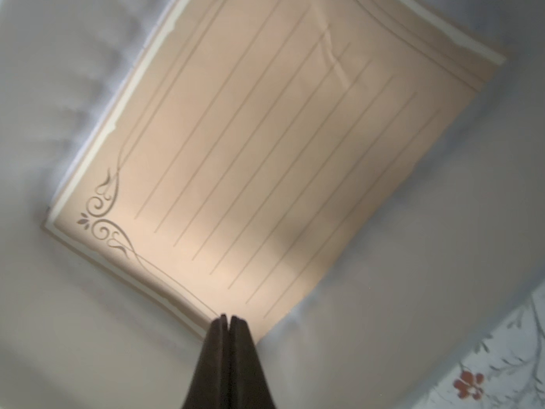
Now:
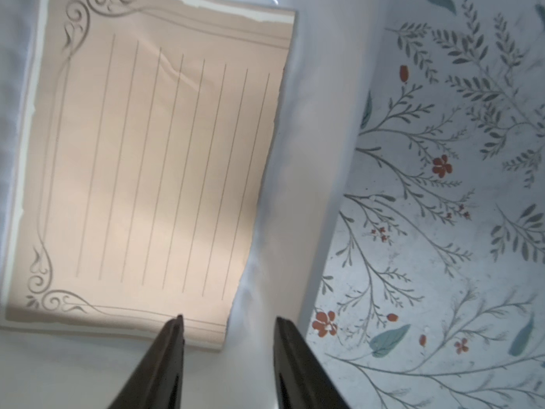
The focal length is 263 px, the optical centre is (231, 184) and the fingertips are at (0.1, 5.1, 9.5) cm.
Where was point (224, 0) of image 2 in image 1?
[424, 2]
